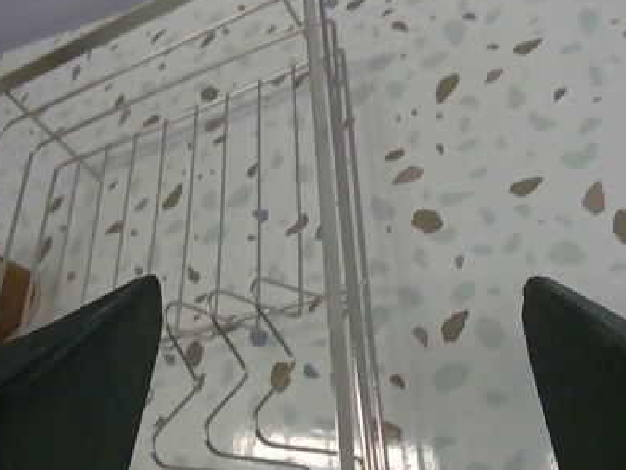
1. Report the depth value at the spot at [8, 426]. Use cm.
8.5
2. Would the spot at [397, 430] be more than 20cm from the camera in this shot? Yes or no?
Yes
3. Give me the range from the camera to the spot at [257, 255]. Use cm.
43.5
